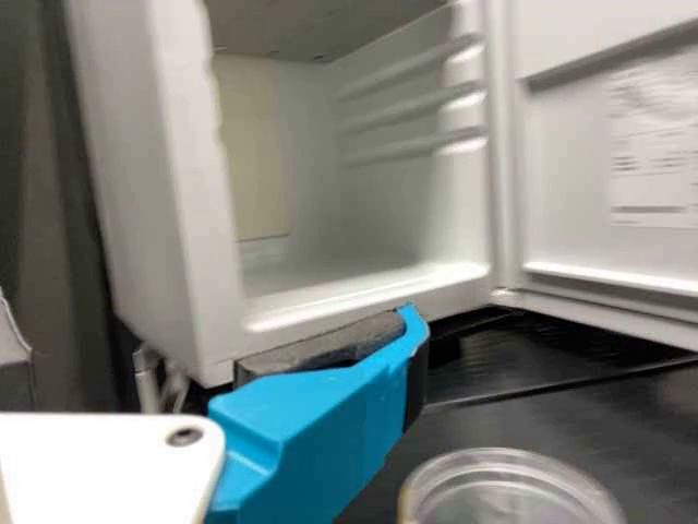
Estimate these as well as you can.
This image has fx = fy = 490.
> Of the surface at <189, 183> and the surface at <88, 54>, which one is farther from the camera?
The surface at <88, 54>
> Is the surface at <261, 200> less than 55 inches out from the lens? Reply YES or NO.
YES
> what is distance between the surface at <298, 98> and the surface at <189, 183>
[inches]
15.3 inches
